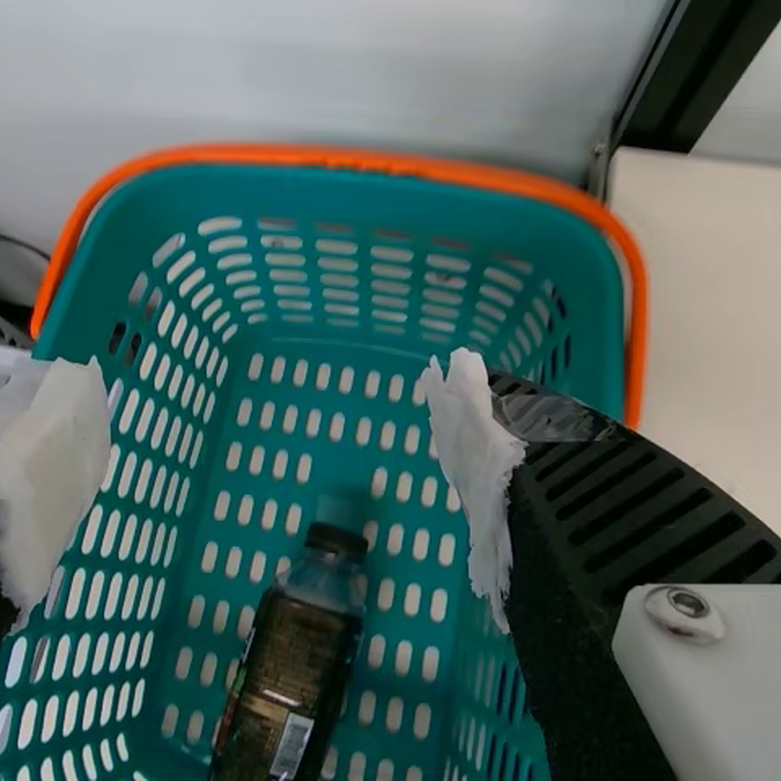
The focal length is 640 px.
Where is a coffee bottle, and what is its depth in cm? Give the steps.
Pixel: (292, 667)
Opposite edges: (251, 631), (352, 664)
Size in the image = sqrt((352 - 251)**2 + (664 - 631)**2) = 106 px
True size ~ 6.2 cm
Distance = focal length * true size / size in the image = 640 * 6.2 / 106 = 37.4 cm
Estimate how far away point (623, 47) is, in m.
0.355
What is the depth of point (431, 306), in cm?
42.6
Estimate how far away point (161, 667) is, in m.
0.439
